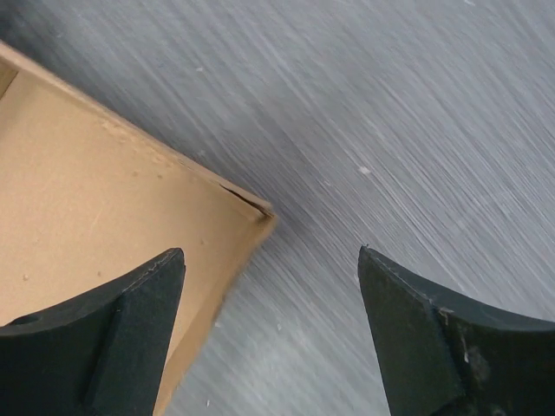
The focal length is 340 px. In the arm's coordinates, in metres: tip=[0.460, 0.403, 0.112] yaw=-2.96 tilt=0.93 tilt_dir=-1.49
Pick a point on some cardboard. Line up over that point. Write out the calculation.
Cardboard: pixel (97, 197)
Going straight down, the gripper lands at: (254, 243)
Gap right in the picture ≈ -0.103 m
Gap up in the picture ≈ 0.032 m
Picture right, in the arm's axes = (cos(yaw), sin(yaw)) = (cos(-2.96), sin(-2.96)) = (-0.984, -0.181)
Picture up, in the arm's axes = (-sin(yaw), cos(yaw)) = (0.181, -0.984)
Move = gap right × picture right + gap up × picture up = -0.103 × (-0.984, -0.181) + 0.032 × (0.181, -0.984) = (0.107, -0.013) m
Goal = tip + move = (0.460, 0.403) + (0.107, -0.013) = (0.567, 0.390) m
Distance to move = √(0.107² + (-0.013)²) = 0.108 m
Lined up to begin with (within 0.02 m)? 0.108 ≥ 0.02, so no
